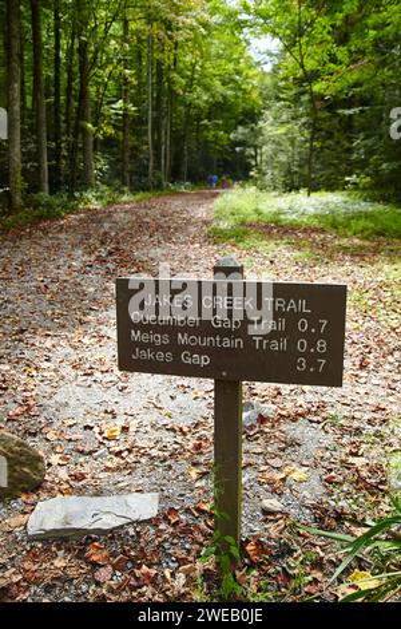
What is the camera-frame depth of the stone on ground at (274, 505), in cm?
336.7
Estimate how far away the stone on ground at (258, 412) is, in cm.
455.9
